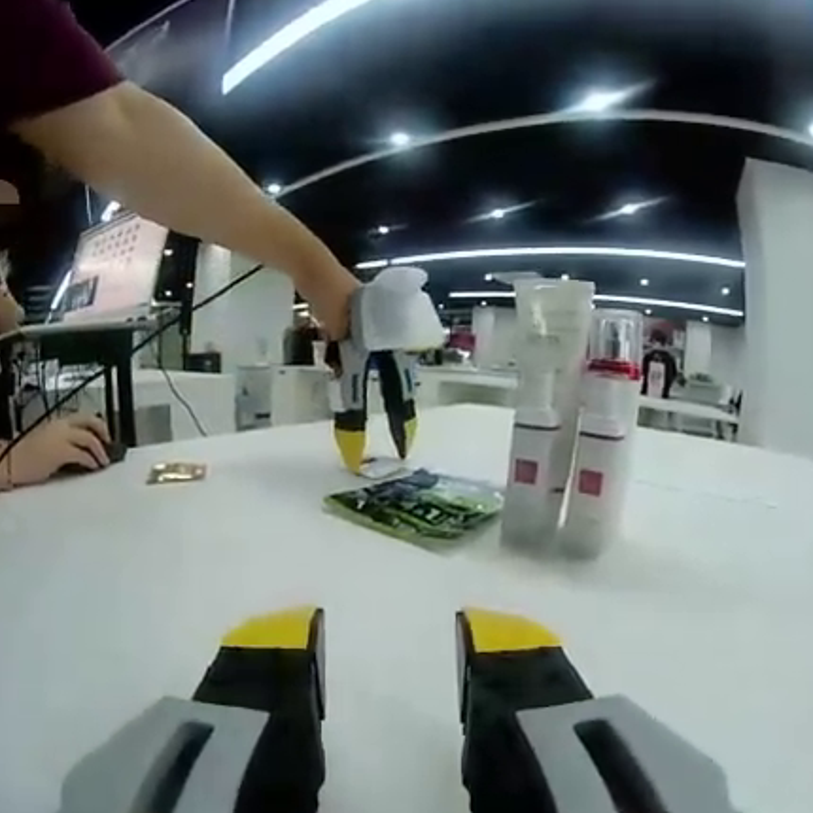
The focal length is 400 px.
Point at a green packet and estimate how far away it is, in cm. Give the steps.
Pixel: (430, 509)
Edge pixels: (346, 491), (489, 522)
Span in pixels = sqrt((489 - 346)^2 + (522 - 491)^2) = 146 px
True span: about 12.5 cm
Distance from the camera = focal length * true span / span in pixels = 400 * 12.5 / 146 = 34.2 cm
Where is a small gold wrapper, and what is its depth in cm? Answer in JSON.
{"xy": [178, 471], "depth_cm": 38.4}
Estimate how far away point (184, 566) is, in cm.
21.2
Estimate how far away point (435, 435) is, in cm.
66.6
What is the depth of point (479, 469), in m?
0.462
